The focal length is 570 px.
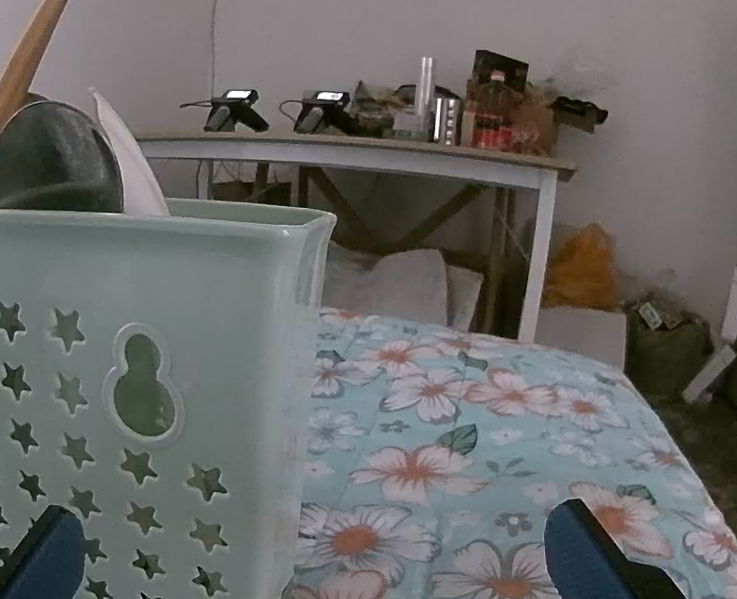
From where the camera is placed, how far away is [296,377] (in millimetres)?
143

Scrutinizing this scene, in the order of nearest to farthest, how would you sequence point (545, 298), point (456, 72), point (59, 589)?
point (59, 589), point (545, 298), point (456, 72)

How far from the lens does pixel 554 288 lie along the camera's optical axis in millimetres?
1953

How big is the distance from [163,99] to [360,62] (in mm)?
922

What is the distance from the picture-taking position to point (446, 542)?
239 mm

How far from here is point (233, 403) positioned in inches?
4.75

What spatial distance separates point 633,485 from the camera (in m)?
0.29

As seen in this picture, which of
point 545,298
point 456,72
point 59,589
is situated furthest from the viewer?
point 456,72

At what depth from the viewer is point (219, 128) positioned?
1394 mm

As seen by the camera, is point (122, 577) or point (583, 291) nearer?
point (122, 577)

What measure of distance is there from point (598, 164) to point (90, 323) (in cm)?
230.8

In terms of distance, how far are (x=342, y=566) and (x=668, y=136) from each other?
2.32m

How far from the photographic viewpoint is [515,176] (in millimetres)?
1090

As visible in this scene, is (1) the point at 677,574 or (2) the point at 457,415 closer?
(1) the point at 677,574

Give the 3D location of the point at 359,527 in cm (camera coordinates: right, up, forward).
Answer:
(-0.3, -10.4, 24.6)

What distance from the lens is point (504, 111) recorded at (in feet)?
4.97

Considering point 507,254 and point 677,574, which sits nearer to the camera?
point 677,574

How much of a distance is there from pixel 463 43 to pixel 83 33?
1551 millimetres

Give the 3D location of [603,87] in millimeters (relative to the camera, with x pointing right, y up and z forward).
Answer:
(962, 867, 2069)

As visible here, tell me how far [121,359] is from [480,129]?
1487mm

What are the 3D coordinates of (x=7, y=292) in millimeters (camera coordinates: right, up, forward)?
(-89, 4, 122)

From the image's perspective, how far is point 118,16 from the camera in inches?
80.26

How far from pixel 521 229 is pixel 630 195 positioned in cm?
53.1
